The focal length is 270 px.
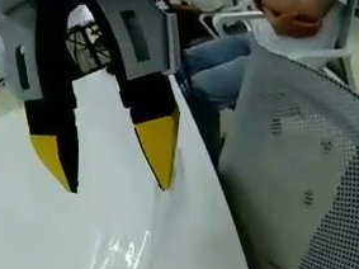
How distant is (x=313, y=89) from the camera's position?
21.9 cm

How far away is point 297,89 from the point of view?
236mm

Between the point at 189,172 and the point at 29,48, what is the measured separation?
0.277 metres

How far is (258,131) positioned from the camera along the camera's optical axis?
290 millimetres

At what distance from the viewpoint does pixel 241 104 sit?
12.47 inches

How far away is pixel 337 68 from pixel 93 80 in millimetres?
867

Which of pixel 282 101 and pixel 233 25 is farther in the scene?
pixel 233 25

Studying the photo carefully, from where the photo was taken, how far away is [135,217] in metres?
0.329

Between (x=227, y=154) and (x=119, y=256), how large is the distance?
18.8 centimetres

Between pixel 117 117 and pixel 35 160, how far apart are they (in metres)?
0.194

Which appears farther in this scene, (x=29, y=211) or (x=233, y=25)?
(x=233, y=25)

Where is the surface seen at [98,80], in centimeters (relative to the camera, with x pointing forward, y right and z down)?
(69.9, -21.3, -15.2)

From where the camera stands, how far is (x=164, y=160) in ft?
0.501

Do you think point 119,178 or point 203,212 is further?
point 119,178

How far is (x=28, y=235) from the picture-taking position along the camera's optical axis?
13.55 inches

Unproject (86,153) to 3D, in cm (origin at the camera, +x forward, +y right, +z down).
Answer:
(46.4, -16.6, 3.0)

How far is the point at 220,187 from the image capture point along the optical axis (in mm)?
338
